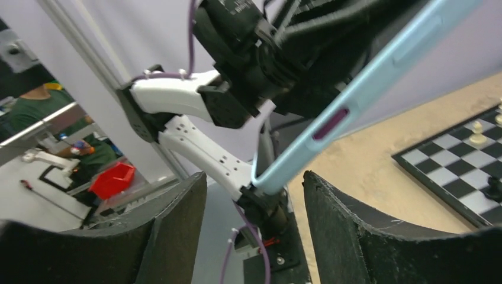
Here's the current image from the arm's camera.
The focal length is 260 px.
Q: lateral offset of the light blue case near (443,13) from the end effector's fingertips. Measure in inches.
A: 2.4 inches right
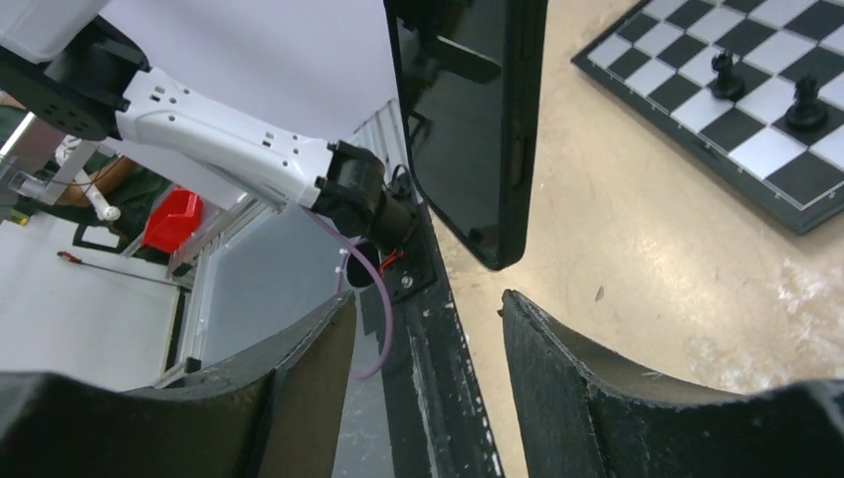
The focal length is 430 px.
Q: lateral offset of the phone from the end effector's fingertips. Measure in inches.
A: 0.5 inches right
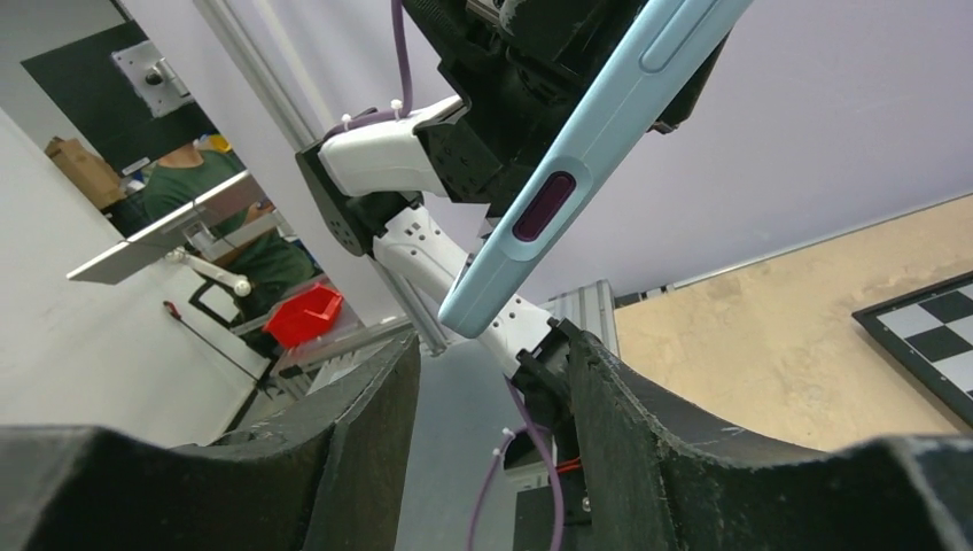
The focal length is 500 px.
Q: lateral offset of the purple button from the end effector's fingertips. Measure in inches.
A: 0.5 inches right
